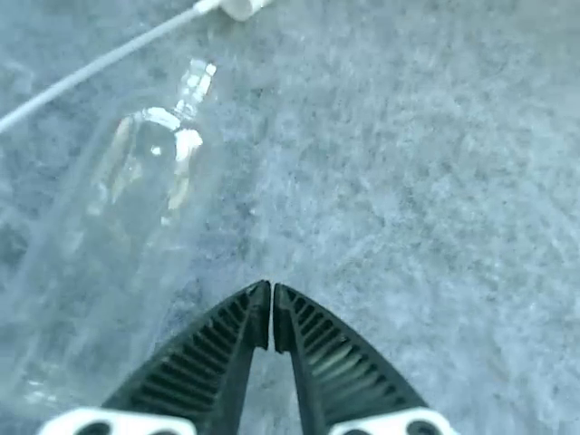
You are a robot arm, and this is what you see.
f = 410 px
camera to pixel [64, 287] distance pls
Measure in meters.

0.138 m

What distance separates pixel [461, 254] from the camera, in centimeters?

16.9 cm

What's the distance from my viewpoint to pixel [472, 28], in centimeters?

20.2 cm

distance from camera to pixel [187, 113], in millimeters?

163 mm

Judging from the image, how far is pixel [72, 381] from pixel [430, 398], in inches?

4.9 in

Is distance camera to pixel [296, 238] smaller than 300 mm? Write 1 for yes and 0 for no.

1

